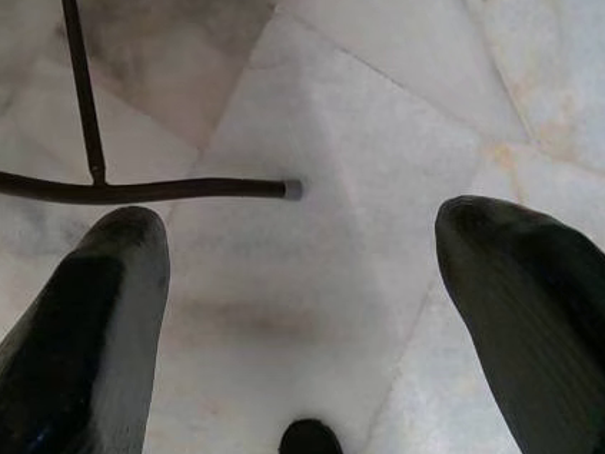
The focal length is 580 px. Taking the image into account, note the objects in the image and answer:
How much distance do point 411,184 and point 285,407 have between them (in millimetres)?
301

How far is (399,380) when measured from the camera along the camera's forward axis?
26.17 inches

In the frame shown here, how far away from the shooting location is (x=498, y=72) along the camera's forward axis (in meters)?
0.743

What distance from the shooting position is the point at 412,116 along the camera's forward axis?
738mm

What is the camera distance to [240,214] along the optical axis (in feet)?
2.395

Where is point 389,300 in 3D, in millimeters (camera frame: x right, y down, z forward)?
(98, 82, 685)

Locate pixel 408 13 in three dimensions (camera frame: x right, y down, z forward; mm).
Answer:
(142, -289, 774)

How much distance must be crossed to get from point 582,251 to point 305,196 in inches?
25.66

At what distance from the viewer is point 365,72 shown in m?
0.759

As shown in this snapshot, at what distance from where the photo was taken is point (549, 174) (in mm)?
708

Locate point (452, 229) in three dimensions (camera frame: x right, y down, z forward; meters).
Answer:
(0.025, 0.000, 0.100)

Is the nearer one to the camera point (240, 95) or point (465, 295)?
point (465, 295)

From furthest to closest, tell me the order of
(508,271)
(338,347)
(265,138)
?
1. (265,138)
2. (338,347)
3. (508,271)

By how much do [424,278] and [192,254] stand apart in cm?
28.2

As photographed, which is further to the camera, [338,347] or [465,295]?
[338,347]

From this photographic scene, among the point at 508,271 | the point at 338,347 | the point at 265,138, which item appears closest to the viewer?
the point at 508,271

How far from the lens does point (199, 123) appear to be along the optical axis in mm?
771

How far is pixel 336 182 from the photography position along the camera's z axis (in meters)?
0.726

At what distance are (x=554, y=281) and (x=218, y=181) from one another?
59.5 cm

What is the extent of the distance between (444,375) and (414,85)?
0.355 m

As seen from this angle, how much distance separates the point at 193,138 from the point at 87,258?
2.337 feet

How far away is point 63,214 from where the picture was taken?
759 mm
